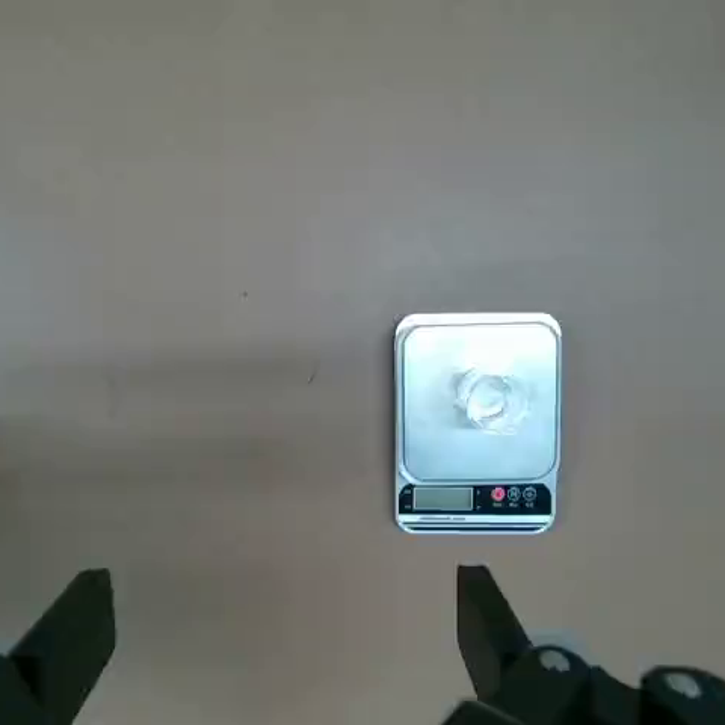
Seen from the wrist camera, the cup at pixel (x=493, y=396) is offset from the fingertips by 15.6 centimetres right.
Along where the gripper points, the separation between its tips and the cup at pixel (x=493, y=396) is 35.6 centimetres.
